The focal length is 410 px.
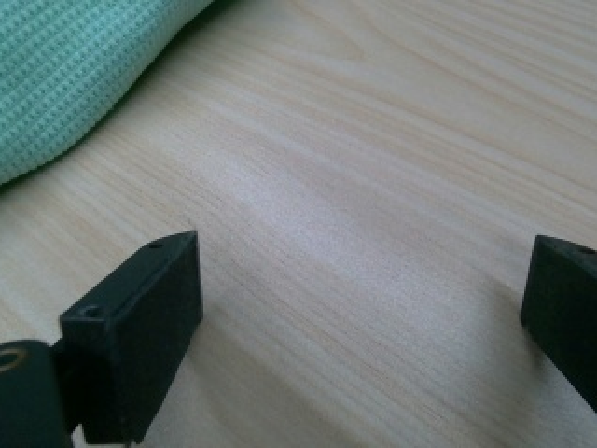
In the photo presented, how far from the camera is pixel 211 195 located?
122 millimetres

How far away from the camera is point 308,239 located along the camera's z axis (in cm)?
11.3

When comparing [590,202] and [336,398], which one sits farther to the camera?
[590,202]

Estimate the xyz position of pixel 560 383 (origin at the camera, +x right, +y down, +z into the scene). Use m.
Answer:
(0.062, 0.038, 0.092)

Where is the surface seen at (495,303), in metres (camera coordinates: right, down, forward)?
(0.051, 0.020, 0.102)

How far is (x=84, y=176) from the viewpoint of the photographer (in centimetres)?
12.7

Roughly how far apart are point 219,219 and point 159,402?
5.6cm

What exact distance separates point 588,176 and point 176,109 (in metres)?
0.133

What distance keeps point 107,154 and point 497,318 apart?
0.124 metres

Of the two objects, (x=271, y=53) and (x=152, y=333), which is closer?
(x=152, y=333)

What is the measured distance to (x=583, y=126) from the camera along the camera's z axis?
12.8cm

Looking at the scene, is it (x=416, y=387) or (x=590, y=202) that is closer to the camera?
(x=416, y=387)

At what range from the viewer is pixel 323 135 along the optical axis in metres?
0.130

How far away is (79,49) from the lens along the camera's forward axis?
126 millimetres

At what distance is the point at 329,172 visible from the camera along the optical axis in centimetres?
12.3

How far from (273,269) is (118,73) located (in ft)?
0.271

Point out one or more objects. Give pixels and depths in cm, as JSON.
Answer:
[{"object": "green cloth", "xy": [12, 84], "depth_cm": 12.0}]

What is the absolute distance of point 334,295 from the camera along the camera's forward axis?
0.105 meters
